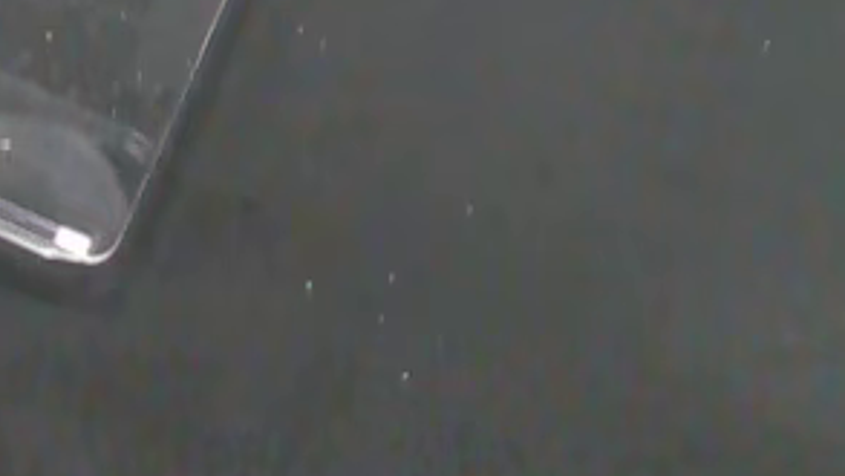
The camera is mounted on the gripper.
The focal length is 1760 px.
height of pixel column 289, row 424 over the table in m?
0.000

